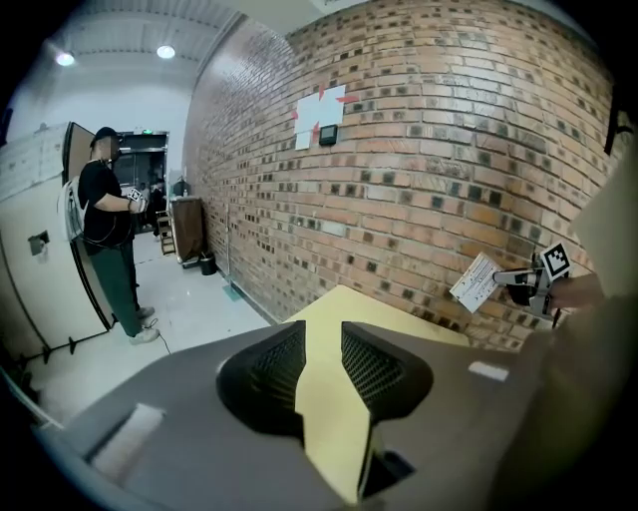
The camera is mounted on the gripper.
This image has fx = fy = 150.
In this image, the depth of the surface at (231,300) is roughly 150.1 centimetres.
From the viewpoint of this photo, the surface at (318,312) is 51.7 centimetres away.
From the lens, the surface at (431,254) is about 46.5 centimetres away.
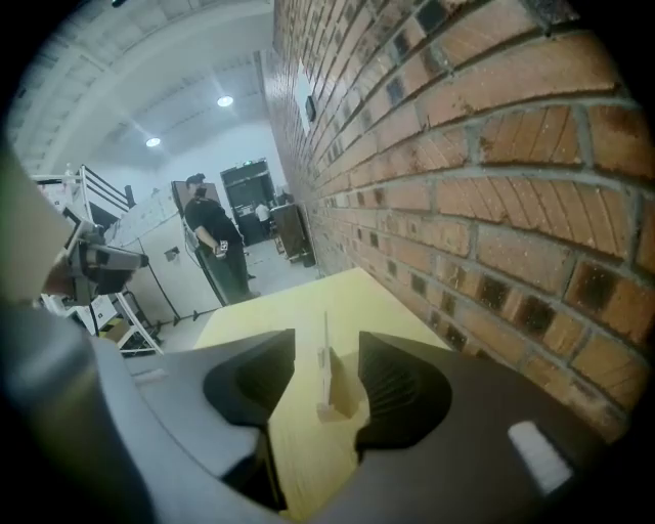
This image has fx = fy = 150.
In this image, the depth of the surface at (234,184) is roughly 439.8 centimetres.
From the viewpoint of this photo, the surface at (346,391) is 20.8 centimetres away.
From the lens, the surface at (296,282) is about 222.7 centimetres away.
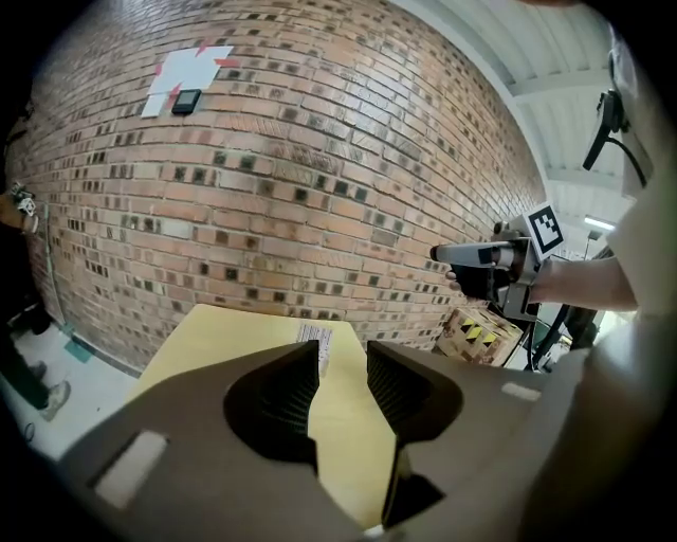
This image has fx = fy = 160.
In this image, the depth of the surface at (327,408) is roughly 29.2 centimetres.
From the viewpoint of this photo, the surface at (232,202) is 41.2 centimetres away.
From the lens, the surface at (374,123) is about 43.6 centimetres away.
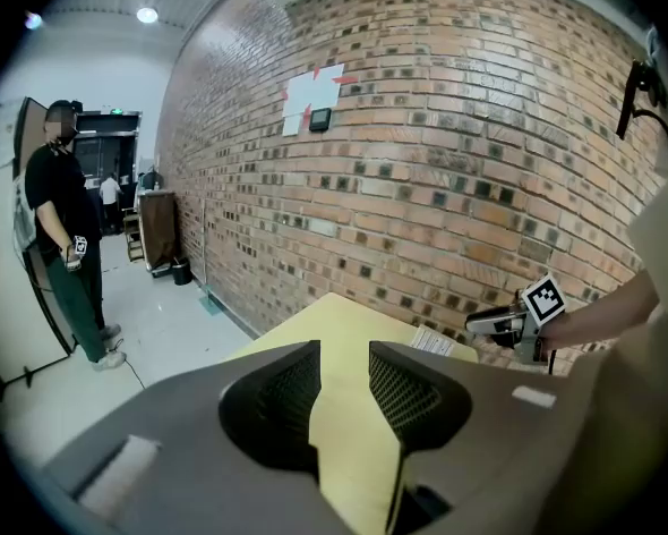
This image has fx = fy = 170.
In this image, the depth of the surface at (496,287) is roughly 40.4 centimetres.
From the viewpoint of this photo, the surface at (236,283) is 118.4 centimetres away.
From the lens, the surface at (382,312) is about 63.6 centimetres away.
